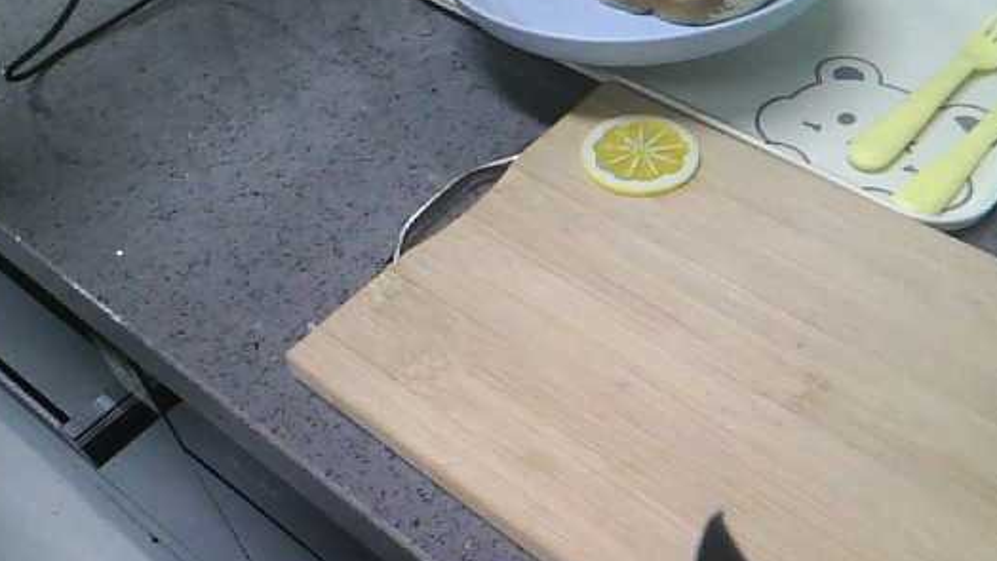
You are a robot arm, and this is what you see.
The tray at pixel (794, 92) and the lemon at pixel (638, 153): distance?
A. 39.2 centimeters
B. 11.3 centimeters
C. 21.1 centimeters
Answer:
B
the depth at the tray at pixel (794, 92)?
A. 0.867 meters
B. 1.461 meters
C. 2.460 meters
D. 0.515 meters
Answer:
D
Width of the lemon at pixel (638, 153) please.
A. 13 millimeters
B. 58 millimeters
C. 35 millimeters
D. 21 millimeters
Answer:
B
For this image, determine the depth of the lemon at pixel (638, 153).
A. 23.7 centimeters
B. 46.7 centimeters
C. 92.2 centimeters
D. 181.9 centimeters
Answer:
B
